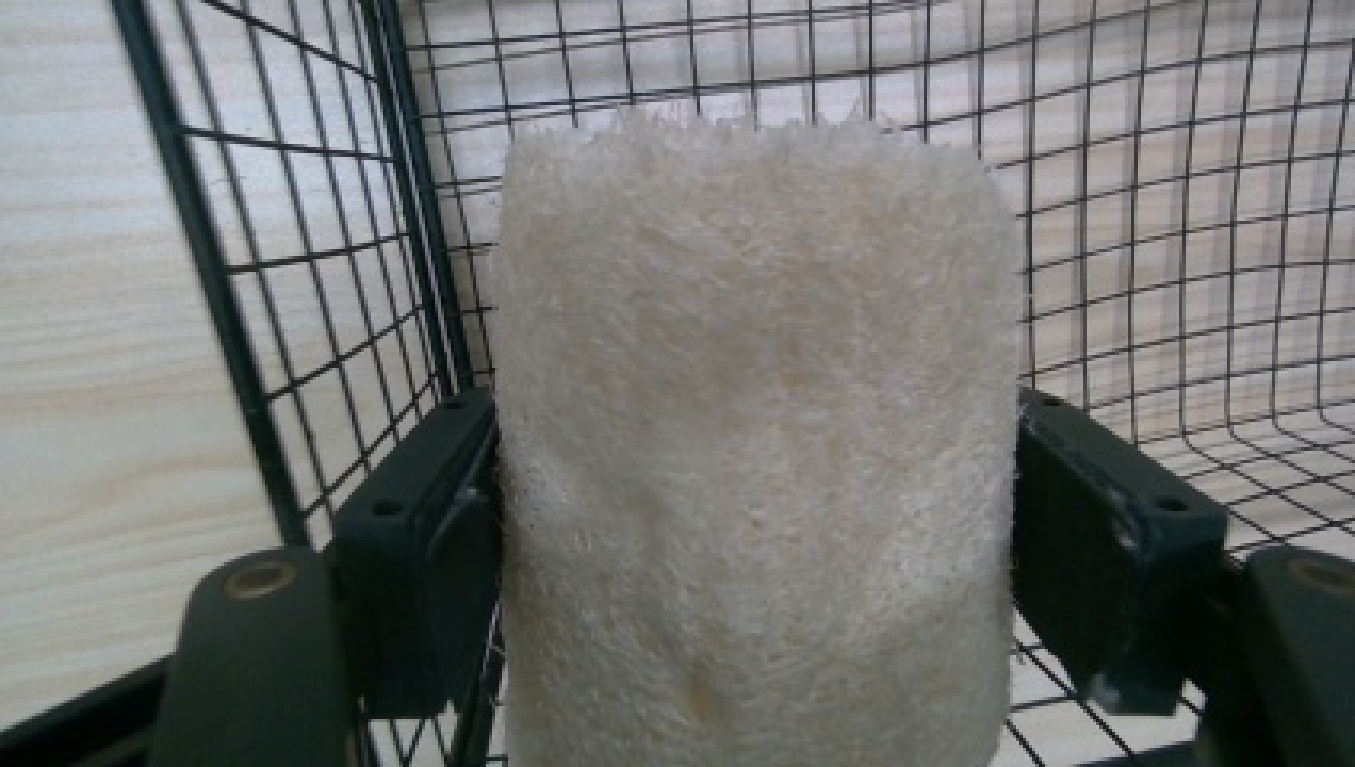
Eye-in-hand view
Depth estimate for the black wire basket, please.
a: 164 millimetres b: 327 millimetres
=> a: 164 millimetres
